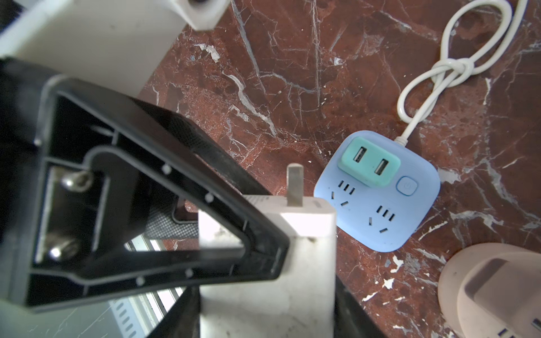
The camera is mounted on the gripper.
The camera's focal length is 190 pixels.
To make 'the plug at pixel (307, 270) is ___ the camera than the green USB adapter at pixel (368, 166)' false, which would you put in the blank, closer to or farther from? Farther from
Suppose the image is mirrored top-to-bottom; is the green USB adapter at pixel (368, 166) then positioned higher in it than the plug at pixel (307, 270)? No
